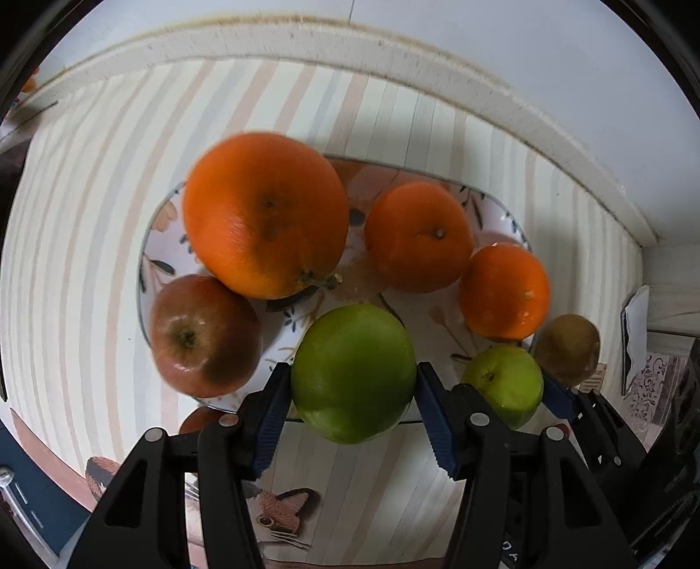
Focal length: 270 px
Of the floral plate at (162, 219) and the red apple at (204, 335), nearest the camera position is the red apple.
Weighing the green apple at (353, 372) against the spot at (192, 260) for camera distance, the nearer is the green apple at (353, 372).
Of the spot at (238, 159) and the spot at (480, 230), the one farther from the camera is the spot at (480, 230).
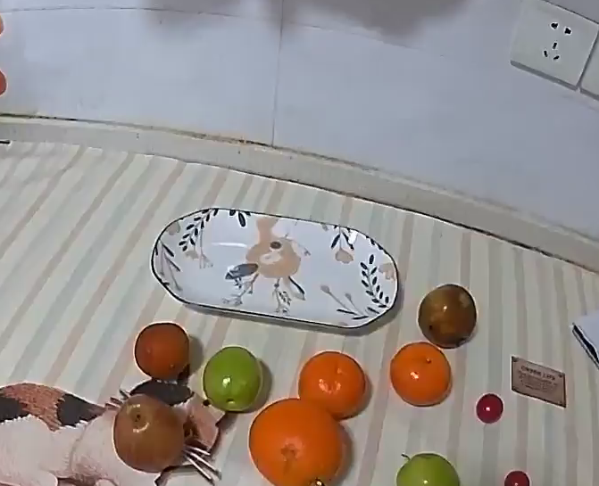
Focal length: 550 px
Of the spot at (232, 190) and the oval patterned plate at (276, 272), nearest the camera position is the oval patterned plate at (276, 272).
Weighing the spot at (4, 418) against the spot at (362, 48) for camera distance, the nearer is the spot at (4, 418).
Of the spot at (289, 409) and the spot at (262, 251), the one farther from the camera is the spot at (262, 251).
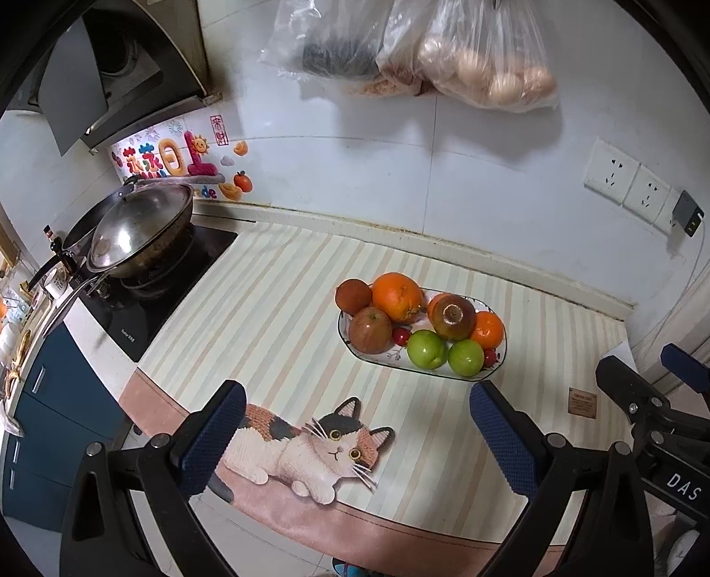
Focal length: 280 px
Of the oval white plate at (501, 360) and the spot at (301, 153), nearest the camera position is the oval white plate at (501, 360).
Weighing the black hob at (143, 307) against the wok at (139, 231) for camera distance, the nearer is the wok.
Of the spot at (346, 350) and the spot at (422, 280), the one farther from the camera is the spot at (422, 280).
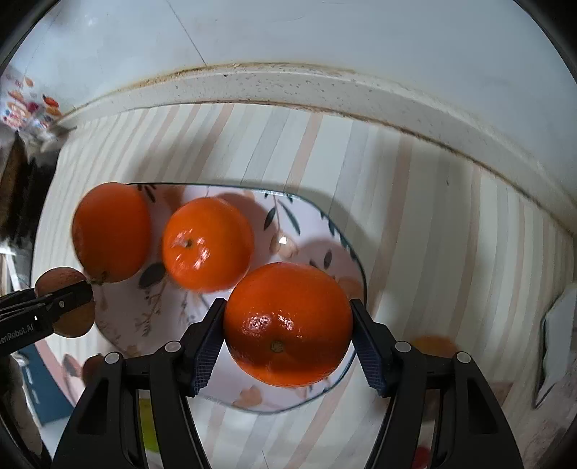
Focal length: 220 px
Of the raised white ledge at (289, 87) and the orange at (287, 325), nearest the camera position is the orange.
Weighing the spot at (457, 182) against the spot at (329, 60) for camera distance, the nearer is the spot at (329, 60).
